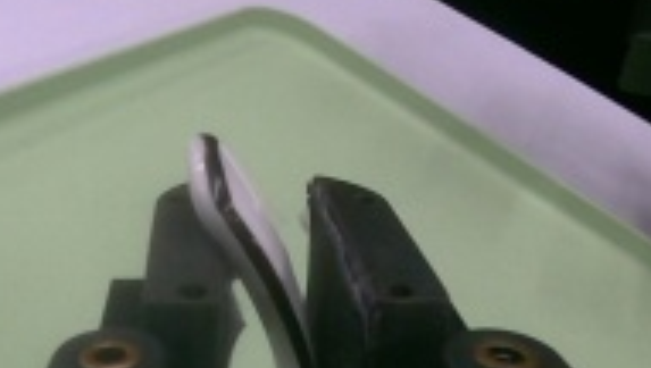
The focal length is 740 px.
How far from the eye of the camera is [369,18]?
1.607 ft

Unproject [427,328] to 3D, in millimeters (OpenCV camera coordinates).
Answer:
(10, 15, 79)

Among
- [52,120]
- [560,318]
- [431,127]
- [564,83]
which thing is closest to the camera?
[52,120]

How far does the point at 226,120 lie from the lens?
0.314 meters

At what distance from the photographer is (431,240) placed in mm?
319

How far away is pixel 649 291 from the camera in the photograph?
14.42 inches

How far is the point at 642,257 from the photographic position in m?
0.379

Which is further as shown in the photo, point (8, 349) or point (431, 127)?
point (431, 127)

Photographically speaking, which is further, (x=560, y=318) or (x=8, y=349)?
(x=560, y=318)

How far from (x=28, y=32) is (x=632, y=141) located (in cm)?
39.5

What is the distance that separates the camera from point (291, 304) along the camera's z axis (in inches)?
3.45

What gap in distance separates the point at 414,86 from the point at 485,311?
0.468 ft

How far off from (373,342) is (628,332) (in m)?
0.285

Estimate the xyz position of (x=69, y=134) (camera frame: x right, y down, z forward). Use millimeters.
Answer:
(-93, -18, 257)

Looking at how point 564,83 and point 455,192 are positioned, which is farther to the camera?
point 564,83

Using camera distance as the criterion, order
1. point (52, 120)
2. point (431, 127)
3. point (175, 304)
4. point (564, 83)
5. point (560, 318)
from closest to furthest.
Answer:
point (175, 304)
point (52, 120)
point (560, 318)
point (431, 127)
point (564, 83)

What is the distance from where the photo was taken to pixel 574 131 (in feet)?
1.618

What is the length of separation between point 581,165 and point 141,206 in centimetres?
29.5

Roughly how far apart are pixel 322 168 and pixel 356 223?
22.6 centimetres

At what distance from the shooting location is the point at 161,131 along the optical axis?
11.26 inches

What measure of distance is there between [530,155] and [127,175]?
0.255 m

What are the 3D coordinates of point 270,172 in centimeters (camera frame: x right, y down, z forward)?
(-2.3, -0.5, 30.1)

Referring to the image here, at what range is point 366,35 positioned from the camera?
18.40 inches
